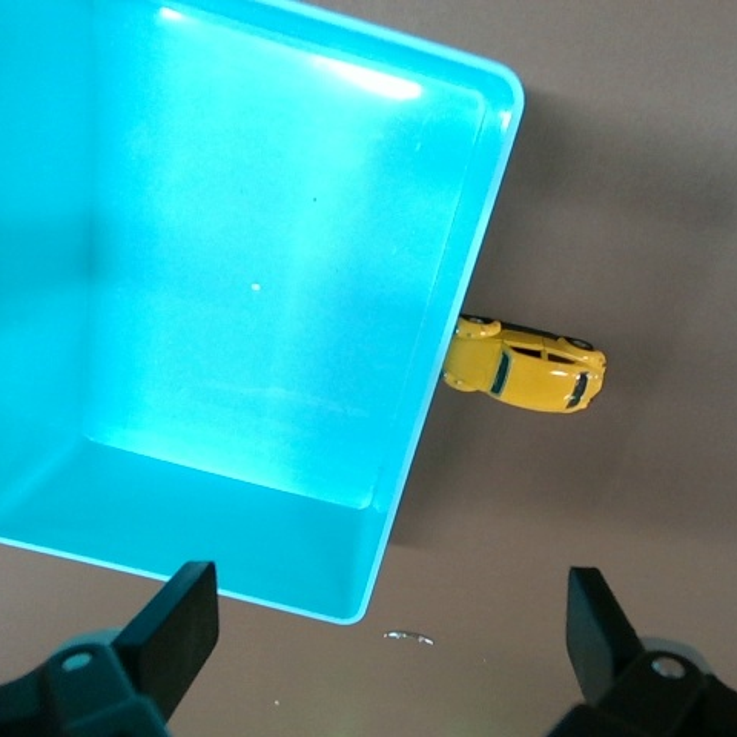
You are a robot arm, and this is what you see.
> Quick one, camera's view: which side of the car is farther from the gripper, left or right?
right
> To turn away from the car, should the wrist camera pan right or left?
left
